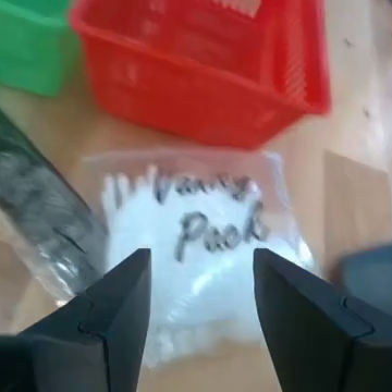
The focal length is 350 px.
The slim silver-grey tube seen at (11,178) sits 4.0 in from the gripper's fingertips.
